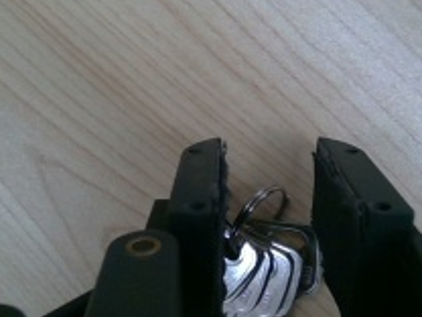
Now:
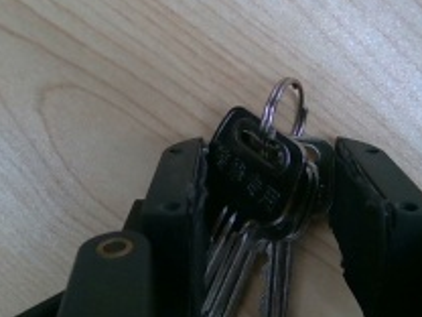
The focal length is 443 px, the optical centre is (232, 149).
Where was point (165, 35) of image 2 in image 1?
hidden
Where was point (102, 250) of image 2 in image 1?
on the gripper
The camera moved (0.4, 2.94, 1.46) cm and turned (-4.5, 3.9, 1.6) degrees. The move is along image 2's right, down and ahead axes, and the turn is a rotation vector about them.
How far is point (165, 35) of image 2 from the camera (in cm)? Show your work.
In image 1: hidden, so can't triangulate
Estimated depth ≈ 10.8 cm
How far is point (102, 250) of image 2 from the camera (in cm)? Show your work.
In image 1: it moves with the camera, so can't triangulate
Estimated depth ≈ 6.7 cm
